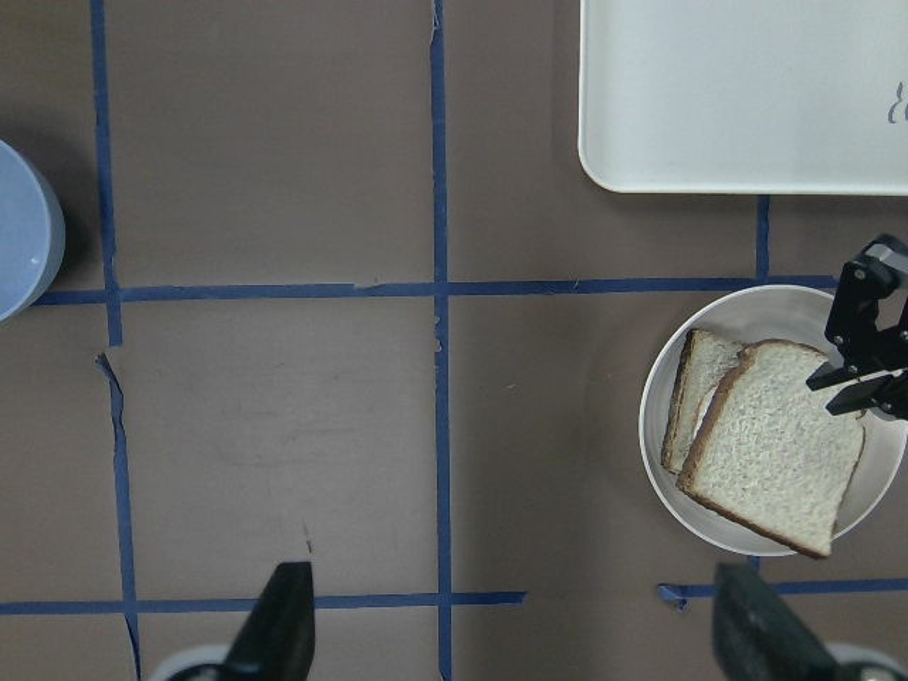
Q1. Tell me how wide the bread near (x=771, y=461) is.
A1. 115 millimeters

Q2. the depth at the plate near (x=761, y=312)?
A2. 483 millimeters

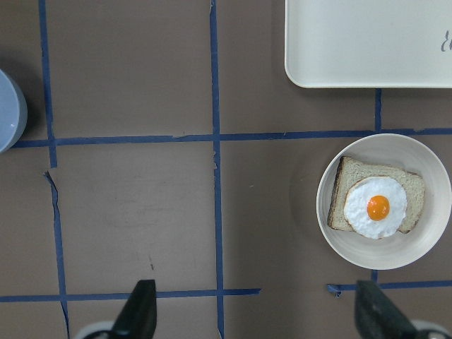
Q3. Tell me how wide the fried egg is.
A3. 93 millimeters

Q4. the depth at the fried egg?
A4. 465 millimeters

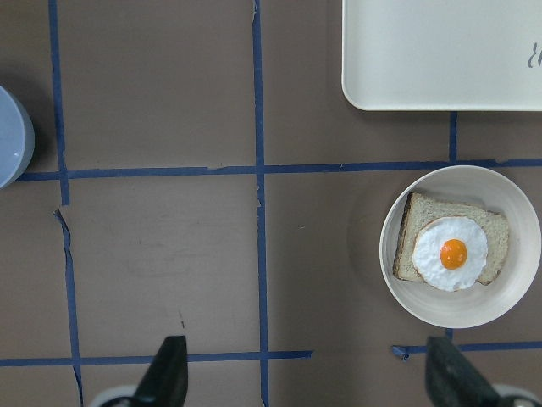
Q5. the depth at the bread?
A5. 471 millimeters

